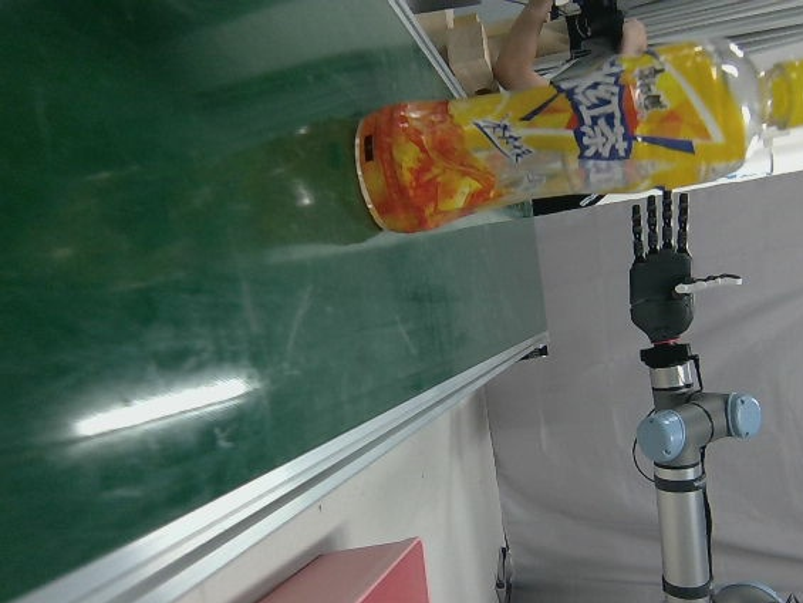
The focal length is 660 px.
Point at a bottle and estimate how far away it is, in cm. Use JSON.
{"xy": [569, 144], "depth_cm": 30.8}
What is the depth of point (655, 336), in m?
1.189
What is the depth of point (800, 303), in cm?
142.9
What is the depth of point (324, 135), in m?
0.287
